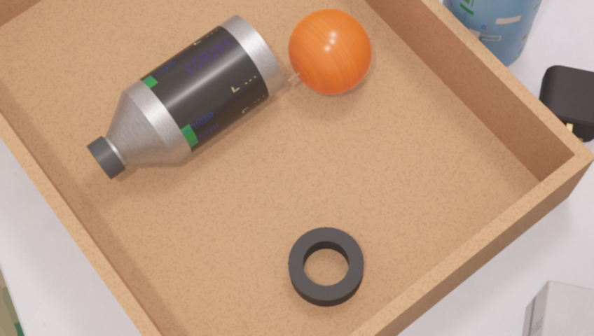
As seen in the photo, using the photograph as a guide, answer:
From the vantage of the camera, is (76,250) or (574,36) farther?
(574,36)

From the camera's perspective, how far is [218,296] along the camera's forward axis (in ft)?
2.063

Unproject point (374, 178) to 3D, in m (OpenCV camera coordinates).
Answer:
(0.057, 0.008, 0.658)

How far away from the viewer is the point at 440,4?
0.628 meters

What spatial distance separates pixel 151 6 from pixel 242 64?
0.136m

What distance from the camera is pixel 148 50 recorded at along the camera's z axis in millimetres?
707

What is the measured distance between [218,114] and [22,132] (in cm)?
16.5

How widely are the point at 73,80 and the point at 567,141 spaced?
1.230ft

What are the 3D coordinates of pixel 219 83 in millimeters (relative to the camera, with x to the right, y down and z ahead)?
(-54, -59, 625)

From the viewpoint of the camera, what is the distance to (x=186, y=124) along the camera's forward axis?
2.038 feet

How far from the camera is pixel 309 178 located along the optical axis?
2.164 feet

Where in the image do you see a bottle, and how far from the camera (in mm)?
(189, 99), 619 mm

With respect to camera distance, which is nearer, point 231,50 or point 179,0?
point 231,50

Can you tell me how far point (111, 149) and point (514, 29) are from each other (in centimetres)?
29.6

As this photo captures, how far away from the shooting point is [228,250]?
25.25 inches

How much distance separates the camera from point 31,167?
1.948 ft

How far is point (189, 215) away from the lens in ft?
2.141
